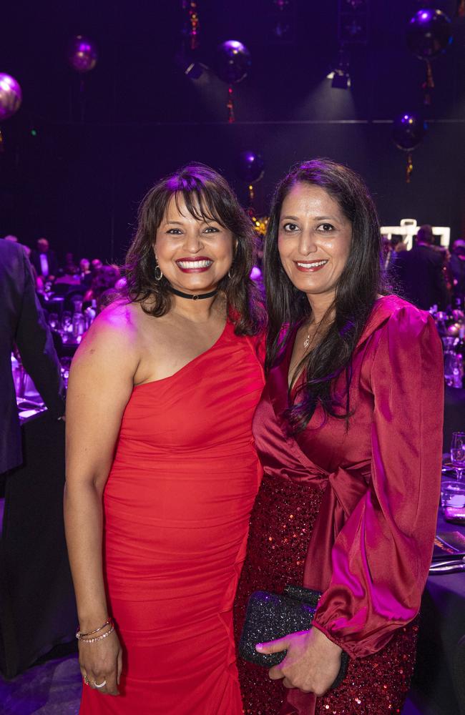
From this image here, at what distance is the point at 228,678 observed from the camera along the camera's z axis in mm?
1726

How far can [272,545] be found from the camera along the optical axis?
1.60 metres

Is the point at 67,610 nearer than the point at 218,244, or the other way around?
the point at 218,244

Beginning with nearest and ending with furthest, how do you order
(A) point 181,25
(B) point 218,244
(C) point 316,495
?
(C) point 316,495, (B) point 218,244, (A) point 181,25

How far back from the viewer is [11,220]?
11.8 metres

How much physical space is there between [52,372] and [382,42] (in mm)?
11492

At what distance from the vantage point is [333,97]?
12812 mm

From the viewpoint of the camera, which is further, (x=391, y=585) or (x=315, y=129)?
(x=315, y=129)

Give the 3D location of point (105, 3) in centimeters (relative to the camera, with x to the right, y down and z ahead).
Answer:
(-243, -677, 1253)

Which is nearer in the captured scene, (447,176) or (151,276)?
(151,276)

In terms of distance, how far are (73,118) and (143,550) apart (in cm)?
1331

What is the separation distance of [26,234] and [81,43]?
385cm

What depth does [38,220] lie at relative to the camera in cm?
1306

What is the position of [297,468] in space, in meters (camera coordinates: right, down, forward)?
(0.15, 0.26, 1.56)

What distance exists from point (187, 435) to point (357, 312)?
53 cm

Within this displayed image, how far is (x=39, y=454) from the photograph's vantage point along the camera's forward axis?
8.96 ft

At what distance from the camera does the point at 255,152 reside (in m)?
13.1

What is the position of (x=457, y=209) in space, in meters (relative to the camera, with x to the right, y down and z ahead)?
(4.37, -2.88, 12.75)

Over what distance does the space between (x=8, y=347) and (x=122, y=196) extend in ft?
37.9

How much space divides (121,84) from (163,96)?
35.3 inches

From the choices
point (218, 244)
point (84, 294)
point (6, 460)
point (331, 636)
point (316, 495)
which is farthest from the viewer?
point (84, 294)

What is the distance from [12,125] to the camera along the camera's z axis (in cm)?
1148

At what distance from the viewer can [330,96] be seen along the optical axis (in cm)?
1282
